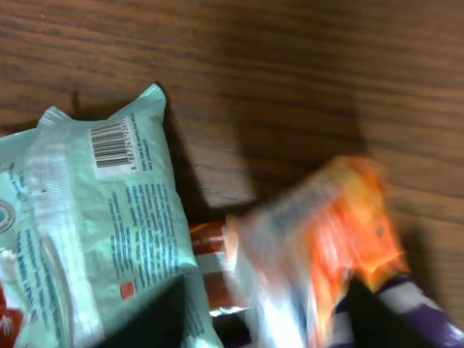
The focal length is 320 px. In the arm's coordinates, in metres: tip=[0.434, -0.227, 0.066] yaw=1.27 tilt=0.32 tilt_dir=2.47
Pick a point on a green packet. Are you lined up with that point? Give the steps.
Green packet: pixel (70, 181)
Going straight down, the gripper lands at: (247, 219)
Error right in the picture ≈ -0.065 m
Error up in the picture ≈ 0.028 m
Picture right, in the arm's axes = (cos(yaw), sin(yaw)) = (cos(1.27), sin(1.27)) = (0.296, 0.955)
Picture up, in the arm's axes = (-sin(yaw), cos(yaw)) = (-0.955, 0.296)
Move = error right × picture right + error up × picture up = -0.065 × (0.296, 0.955) + 0.028 × (-0.955, 0.296) = (-0.046, -0.054) m
Target = tip + move = (0.434, -0.227) + (-0.046, -0.054) = (0.388, -0.281) m
Distance to move = √((-0.046)² + (-0.054)²) = 0.071 m
Lined up (within 0.02 m)? 0.071 ≥ 0.02, so no
